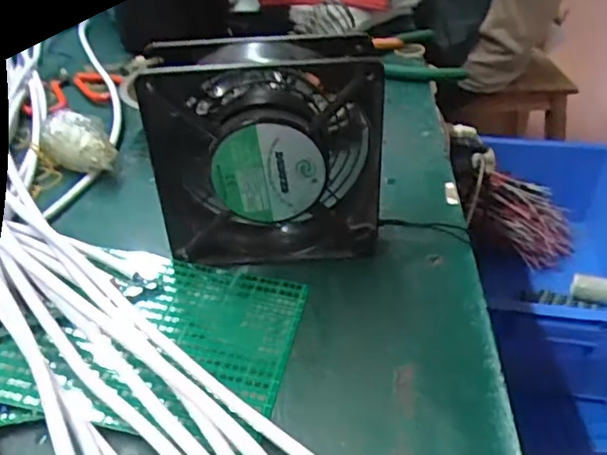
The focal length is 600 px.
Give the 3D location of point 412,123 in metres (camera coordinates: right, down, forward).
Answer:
(0.092, -0.088, 0.500)

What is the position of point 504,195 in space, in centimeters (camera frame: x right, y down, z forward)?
(37.5, -5.9, 111.3)

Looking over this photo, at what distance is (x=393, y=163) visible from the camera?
438 millimetres

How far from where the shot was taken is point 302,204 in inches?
12.84

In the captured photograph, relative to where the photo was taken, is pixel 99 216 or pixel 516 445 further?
pixel 99 216

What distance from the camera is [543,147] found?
3.852 feet

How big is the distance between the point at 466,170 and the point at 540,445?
0.42 metres

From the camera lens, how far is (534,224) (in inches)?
44.51

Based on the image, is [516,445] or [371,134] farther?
[371,134]

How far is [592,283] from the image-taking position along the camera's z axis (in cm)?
102.6

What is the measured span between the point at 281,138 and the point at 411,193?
0.14 meters

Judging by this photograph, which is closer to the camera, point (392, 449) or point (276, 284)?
point (392, 449)

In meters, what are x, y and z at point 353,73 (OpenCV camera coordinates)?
(0.024, -0.073, 0.282)

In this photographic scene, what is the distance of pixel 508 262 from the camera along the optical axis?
1117 millimetres

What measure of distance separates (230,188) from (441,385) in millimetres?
146

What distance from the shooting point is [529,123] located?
1479 millimetres

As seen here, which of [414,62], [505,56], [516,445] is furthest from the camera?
[505,56]

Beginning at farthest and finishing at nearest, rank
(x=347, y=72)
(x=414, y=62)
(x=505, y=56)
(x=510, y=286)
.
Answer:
(x=505, y=56)
(x=510, y=286)
(x=414, y=62)
(x=347, y=72)

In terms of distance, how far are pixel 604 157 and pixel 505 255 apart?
290mm

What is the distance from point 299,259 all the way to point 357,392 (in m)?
0.10

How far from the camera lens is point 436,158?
0.44m

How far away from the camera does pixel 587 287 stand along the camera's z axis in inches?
40.73

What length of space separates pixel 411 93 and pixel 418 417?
362mm
